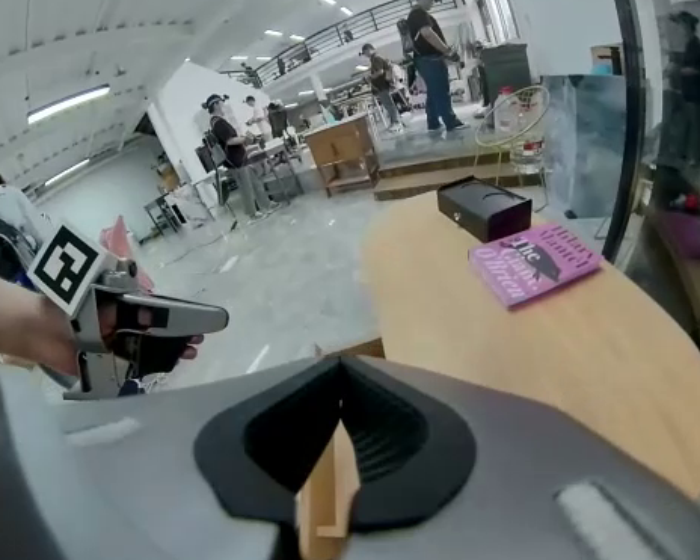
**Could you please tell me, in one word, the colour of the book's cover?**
Pink

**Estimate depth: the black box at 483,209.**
approx. 0.49m

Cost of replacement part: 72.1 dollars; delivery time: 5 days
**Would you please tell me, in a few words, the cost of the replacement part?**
72.1 dollars

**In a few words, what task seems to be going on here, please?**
Handling tabletop items with hand-held grippers

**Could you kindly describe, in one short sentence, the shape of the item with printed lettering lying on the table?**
It is a flat rectangle.

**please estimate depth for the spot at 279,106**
approx. 2.97m

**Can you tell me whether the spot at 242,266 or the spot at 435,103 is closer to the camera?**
the spot at 242,266

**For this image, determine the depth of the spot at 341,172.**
approx. 2.51m

